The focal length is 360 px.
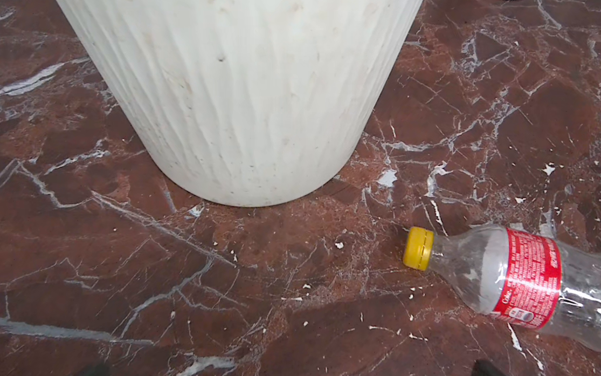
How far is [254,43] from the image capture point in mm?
153

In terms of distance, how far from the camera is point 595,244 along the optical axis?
321 mm

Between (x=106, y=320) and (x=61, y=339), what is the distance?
31 mm

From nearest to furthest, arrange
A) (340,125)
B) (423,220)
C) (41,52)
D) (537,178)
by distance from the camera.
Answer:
(340,125)
(423,220)
(537,178)
(41,52)

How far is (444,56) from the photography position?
41.3 centimetres

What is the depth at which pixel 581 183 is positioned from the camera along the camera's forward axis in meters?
0.348

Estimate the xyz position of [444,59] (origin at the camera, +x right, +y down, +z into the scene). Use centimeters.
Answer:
(16.1, -13.6, 41.2)

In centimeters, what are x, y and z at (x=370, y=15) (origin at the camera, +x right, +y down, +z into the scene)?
(3.1, -7.3, 16.4)

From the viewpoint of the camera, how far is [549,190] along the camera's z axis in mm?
342

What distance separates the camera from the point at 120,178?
0.313 m

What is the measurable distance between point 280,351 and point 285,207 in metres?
0.106

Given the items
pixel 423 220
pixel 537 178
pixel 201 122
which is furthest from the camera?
pixel 537 178

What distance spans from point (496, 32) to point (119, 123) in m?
0.437

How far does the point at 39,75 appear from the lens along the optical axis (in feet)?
1.177

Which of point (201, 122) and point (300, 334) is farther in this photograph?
point (300, 334)

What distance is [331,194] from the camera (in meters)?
0.322

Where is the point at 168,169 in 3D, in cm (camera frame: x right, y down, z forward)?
(-10.9, -1.4, 29.3)

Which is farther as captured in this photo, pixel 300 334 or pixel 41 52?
pixel 41 52

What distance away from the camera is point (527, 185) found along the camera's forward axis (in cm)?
34.2

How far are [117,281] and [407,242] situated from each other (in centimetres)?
22.3

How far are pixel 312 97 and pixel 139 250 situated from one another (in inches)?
7.33

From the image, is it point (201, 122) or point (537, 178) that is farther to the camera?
point (537, 178)

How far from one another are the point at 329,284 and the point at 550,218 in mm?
207
